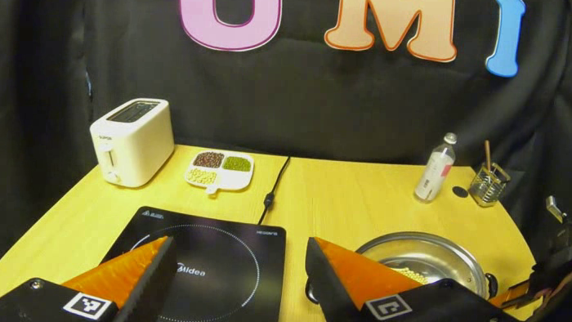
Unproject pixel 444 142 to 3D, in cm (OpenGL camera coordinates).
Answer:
(35.1, 3.3, -49.6)

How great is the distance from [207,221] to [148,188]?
0.209 m

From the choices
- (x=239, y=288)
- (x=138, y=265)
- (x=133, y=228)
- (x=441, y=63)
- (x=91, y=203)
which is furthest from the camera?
(x=441, y=63)

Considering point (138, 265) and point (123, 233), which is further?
point (123, 233)

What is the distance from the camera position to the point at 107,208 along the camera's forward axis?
43.8 centimetres

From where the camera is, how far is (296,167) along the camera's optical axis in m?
0.664

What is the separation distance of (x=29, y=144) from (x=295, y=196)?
2.415 ft

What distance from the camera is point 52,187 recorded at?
0.570m

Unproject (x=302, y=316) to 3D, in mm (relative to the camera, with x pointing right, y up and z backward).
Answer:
(36, -260, -321)

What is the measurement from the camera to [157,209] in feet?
1.352

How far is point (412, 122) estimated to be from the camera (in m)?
0.614

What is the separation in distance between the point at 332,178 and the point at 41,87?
33.39 inches

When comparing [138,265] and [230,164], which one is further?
[230,164]

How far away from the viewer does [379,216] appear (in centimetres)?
52.9

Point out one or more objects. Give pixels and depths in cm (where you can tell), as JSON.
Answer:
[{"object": "black cable", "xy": [270, 195]}, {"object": "white toaster", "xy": [131, 140], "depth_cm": 43.8}, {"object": "pot", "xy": [426, 255], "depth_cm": 37.9}, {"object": "small bottle", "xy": [435, 168], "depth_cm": 52.0}, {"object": "wire holder", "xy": [487, 183]}]

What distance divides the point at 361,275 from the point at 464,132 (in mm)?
715

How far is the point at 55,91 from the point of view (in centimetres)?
51.0

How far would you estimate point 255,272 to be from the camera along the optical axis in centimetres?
34.0
